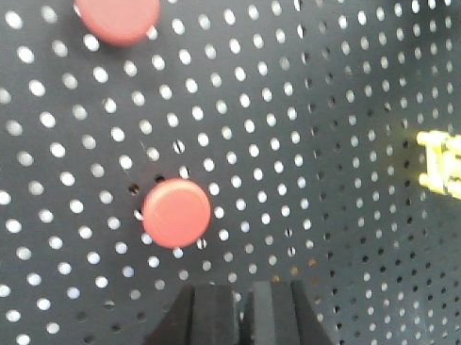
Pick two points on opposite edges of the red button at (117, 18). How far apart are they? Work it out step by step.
Real size ≈ 3.5 cm
Edge pixels: (82, 18), (157, 18)
Size in pixels = 157 − 82 = 75 px
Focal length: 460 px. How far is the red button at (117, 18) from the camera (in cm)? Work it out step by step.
Depth = focal length × real size / size in pixels = 460 × 3.5 / 75 = 21.5 cm
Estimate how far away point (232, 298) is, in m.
0.105
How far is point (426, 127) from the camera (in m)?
0.354
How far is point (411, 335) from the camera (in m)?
0.410
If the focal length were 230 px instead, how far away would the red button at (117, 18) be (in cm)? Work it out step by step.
Depth = focal length × real size / size in pixels = 230 × 3.5 / 75 = 10.7 cm
